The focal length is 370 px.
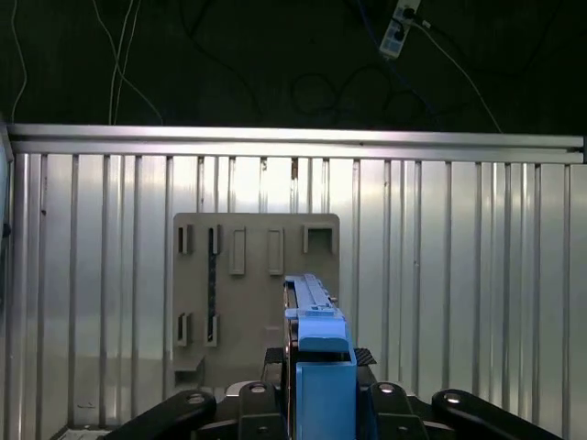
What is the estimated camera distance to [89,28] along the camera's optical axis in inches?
50.85

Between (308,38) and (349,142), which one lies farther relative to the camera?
(308,38)

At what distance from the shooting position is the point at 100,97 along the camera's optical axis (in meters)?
1.288

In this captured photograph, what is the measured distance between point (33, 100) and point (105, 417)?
128.4 cm

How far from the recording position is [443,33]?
50.66 inches

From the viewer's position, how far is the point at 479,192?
1.527 ft

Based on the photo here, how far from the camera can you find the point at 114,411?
0.454m

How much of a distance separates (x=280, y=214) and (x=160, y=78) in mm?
1081

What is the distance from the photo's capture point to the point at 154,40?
1.290m

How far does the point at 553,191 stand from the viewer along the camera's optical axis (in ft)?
1.521

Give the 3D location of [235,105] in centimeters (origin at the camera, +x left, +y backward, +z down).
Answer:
(20.1, -128.5, -42.3)

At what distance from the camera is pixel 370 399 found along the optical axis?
0.349 ft

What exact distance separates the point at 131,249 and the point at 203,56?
1.051m

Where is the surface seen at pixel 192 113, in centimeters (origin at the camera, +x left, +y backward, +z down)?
(35.4, -128.5, -39.8)

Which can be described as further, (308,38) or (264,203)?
(308,38)

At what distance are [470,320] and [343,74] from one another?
1052mm

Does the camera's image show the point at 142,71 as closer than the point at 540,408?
No
